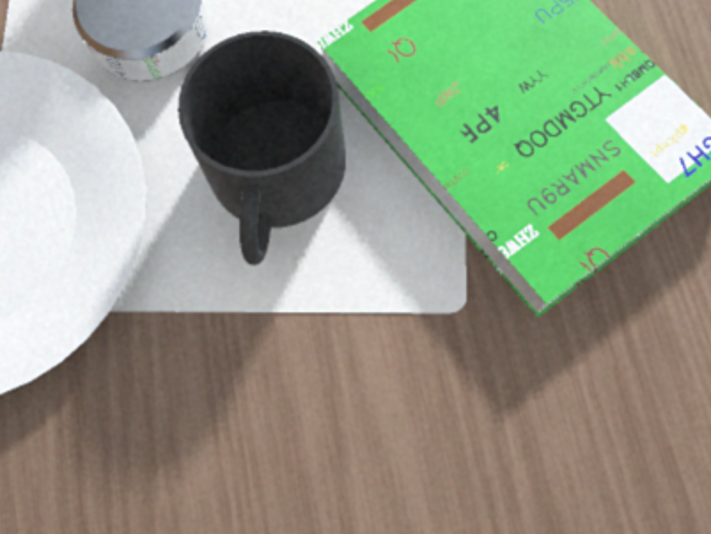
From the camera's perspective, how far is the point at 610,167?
50.3cm

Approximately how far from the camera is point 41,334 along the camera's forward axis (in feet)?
1.66

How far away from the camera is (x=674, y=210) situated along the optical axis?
1.723 ft

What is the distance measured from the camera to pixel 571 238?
491 mm

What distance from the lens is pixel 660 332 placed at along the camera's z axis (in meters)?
0.51

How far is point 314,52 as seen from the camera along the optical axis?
1.566 ft

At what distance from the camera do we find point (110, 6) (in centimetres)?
54.5

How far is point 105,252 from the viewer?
0.52m

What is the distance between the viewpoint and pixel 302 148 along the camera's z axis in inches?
21.42

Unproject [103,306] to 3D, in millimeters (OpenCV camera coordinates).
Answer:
(-148, 23, 503)
